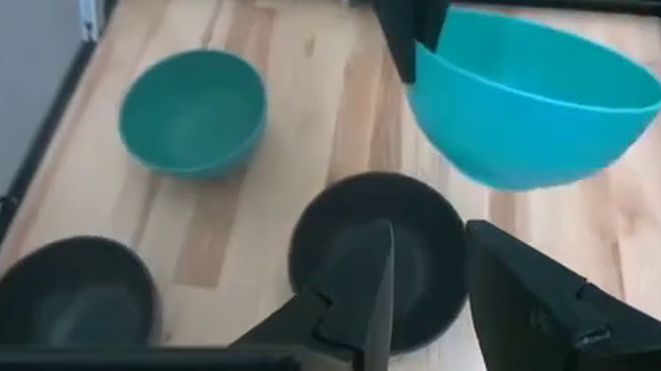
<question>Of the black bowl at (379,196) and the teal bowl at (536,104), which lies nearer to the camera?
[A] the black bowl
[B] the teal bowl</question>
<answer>[B]</answer>
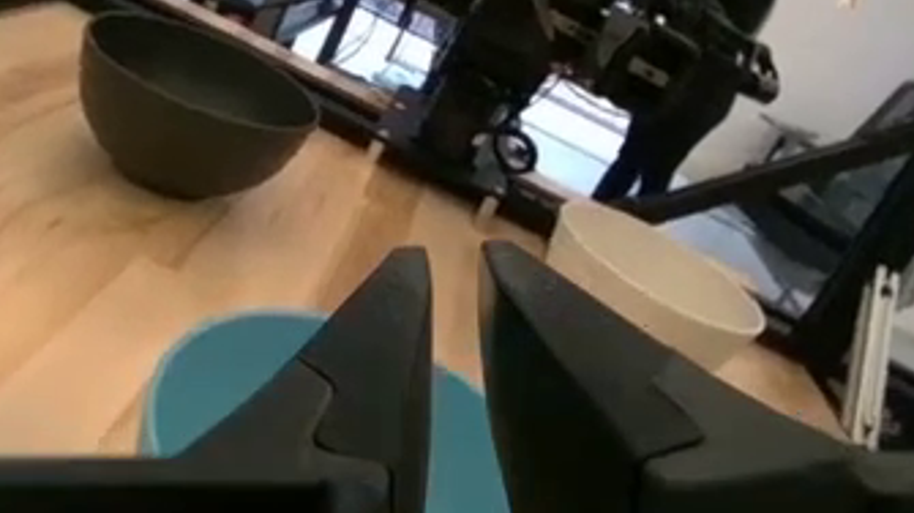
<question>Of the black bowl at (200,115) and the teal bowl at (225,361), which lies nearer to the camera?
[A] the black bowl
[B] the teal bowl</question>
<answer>[B]</answer>
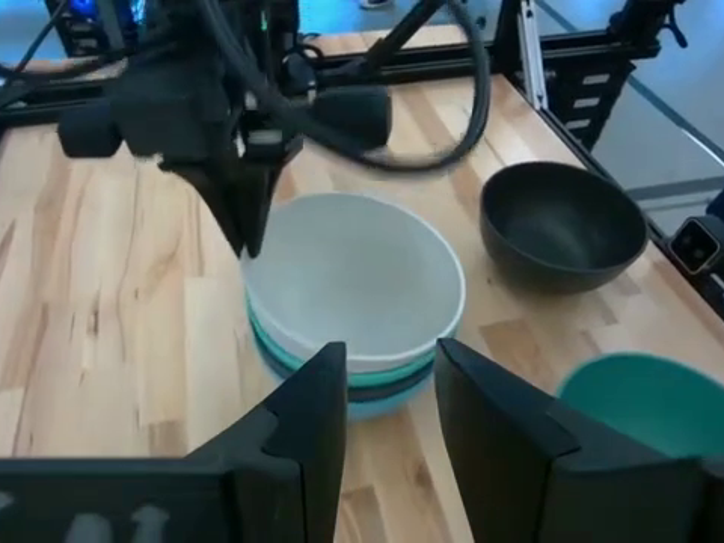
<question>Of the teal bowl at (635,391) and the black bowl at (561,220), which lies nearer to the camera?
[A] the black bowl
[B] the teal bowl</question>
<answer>[B]</answer>
